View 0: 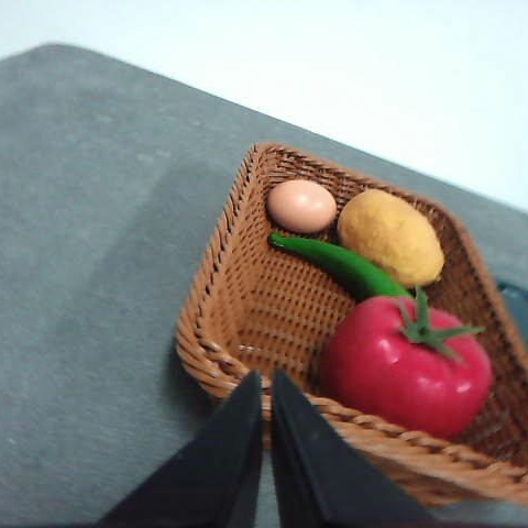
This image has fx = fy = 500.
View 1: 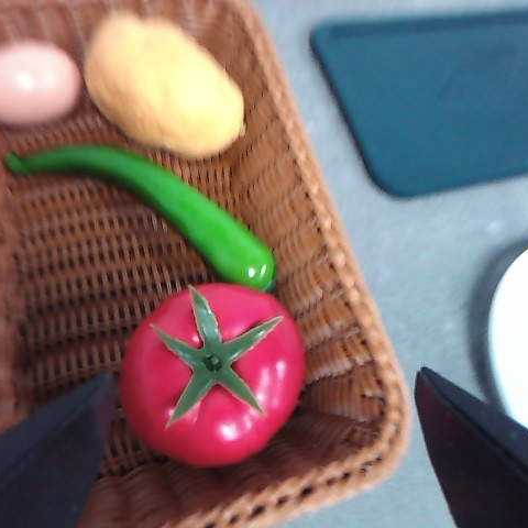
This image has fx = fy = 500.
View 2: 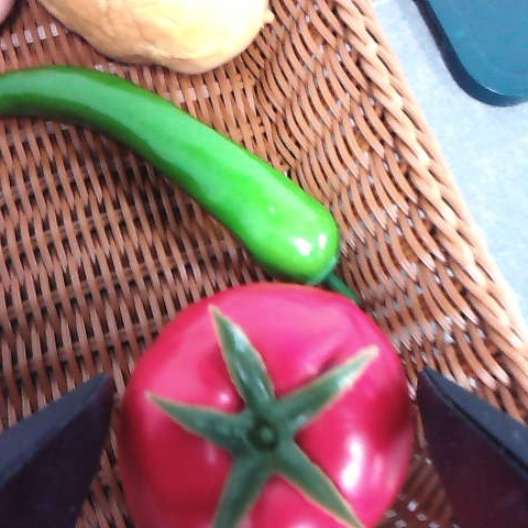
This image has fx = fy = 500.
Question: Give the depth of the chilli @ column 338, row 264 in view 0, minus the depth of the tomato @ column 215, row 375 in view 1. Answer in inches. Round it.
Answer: 7 in.

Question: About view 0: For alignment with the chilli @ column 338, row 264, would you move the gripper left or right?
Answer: Right.

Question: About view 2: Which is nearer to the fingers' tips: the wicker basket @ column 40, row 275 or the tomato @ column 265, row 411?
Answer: The tomato.

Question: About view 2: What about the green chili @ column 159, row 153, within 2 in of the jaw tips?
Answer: No.

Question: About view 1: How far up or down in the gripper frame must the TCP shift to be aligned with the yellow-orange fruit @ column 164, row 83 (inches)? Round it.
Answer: 3 in up.

